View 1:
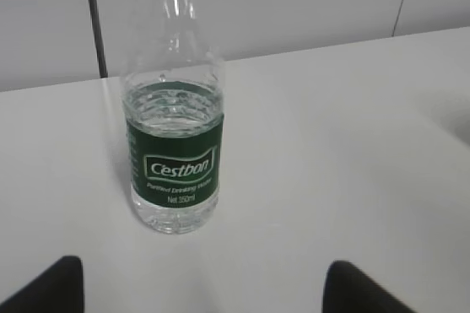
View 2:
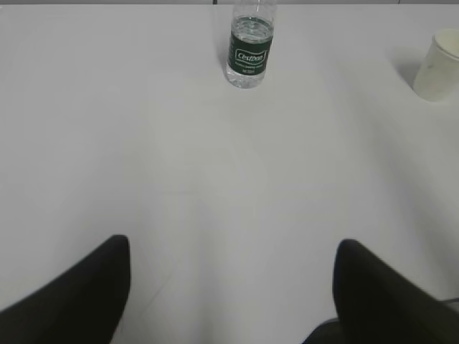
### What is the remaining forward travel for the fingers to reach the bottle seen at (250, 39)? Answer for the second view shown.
38.2 cm

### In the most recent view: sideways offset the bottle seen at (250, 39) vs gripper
2.2 cm right

